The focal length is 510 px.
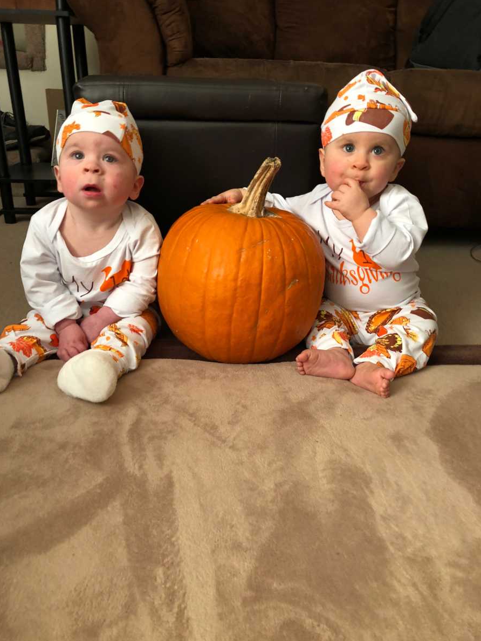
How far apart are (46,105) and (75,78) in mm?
1052

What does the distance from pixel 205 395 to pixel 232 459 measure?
0.20m

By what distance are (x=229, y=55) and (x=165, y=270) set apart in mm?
1875

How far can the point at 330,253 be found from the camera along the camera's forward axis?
4.35ft

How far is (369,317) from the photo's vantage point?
1.32m

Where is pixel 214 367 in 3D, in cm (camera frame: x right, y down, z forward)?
(-6, 11, 118)

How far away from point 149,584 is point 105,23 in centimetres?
205

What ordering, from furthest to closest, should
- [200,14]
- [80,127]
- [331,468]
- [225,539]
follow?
[200,14] → [80,127] → [331,468] → [225,539]

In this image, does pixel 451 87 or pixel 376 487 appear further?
pixel 451 87

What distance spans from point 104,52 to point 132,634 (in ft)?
6.95

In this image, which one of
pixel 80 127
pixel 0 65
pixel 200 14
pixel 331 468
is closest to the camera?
pixel 331 468

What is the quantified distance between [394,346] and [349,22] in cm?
226

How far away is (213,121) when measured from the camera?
1391 millimetres

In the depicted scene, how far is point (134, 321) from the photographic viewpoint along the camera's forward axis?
1.24 m

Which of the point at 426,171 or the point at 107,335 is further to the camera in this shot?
the point at 426,171

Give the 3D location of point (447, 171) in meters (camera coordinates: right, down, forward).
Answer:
(0.82, -0.59, 2.04)

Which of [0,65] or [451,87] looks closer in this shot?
[451,87]

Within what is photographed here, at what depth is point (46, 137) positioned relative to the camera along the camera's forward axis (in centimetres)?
303

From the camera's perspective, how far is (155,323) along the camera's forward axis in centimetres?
132

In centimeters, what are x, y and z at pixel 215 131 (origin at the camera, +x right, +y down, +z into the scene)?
(-7, -52, 140)

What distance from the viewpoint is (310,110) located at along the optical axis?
1388 millimetres

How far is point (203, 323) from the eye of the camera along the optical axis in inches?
44.7

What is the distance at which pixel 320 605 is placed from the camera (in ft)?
2.18
